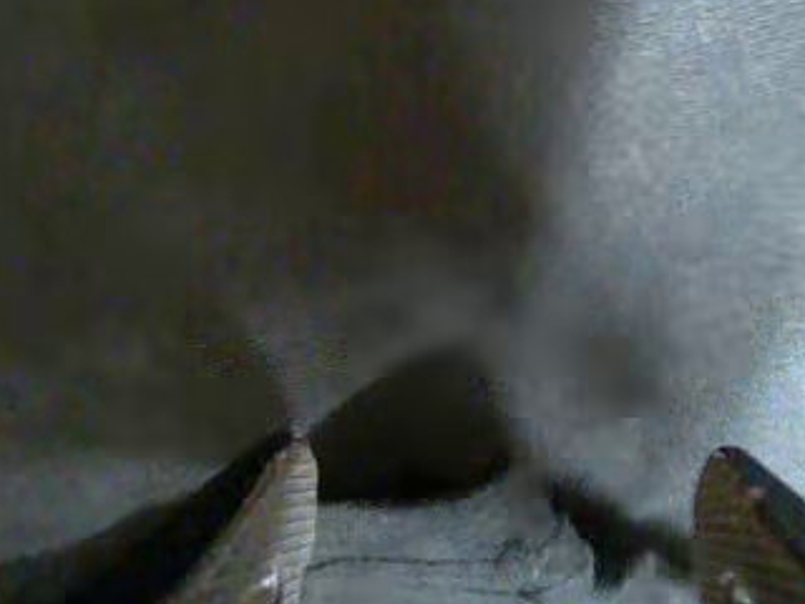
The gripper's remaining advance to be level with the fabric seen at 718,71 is 2 centimetres.
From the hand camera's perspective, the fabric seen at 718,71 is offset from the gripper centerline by 4 centimetres up.
